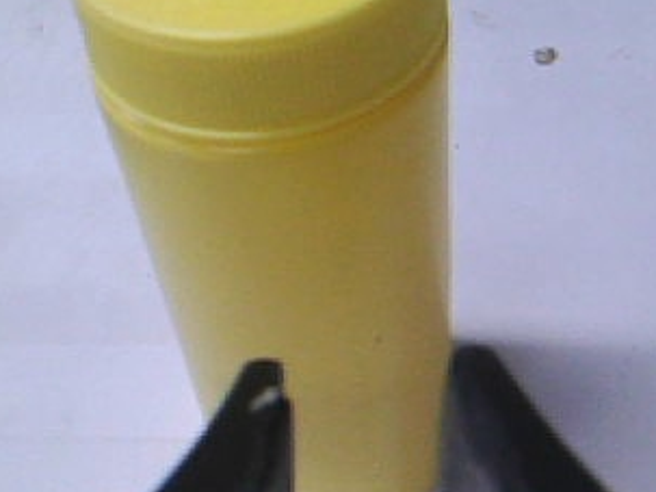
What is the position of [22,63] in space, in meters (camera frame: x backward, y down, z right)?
(-0.406, -0.069, -0.116)

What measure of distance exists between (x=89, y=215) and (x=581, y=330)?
161 mm

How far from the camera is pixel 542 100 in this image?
37.0 cm

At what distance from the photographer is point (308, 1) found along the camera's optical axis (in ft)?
0.501

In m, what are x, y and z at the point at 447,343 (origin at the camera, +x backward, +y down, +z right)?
(-0.233, 0.021, 0.026)

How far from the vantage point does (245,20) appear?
0.497 ft

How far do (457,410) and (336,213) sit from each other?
3.09 inches

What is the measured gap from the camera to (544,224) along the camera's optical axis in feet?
1.099

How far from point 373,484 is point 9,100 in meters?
0.215

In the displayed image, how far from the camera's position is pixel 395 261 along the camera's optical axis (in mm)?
193

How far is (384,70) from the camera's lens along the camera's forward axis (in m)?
0.159

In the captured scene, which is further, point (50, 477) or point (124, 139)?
point (50, 477)

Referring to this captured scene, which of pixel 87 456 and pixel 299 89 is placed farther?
pixel 87 456

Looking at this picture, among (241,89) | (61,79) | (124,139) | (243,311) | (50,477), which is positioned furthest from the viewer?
(61,79)

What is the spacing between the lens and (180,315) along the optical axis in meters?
0.218

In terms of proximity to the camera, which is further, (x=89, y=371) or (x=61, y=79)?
(x=61, y=79)

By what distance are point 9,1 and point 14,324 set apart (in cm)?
16.5

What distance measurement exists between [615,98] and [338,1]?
238mm

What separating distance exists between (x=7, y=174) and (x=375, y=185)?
8.90 inches

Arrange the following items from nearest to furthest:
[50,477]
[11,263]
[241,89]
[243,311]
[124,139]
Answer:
[241,89], [124,139], [243,311], [50,477], [11,263]

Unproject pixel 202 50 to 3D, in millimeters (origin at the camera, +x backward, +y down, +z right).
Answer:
(-152, -28, -18)

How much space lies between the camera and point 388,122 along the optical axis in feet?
0.547

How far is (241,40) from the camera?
150 millimetres
